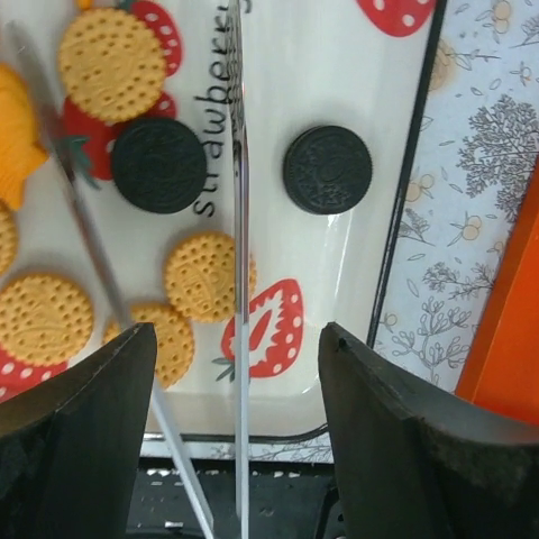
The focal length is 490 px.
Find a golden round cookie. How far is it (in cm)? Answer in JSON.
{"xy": [112, 66], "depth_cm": 21.9}
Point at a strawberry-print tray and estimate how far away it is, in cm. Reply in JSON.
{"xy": [334, 53], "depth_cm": 24.5}
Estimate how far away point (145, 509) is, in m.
0.291
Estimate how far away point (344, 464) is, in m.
0.114
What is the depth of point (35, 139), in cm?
21.5
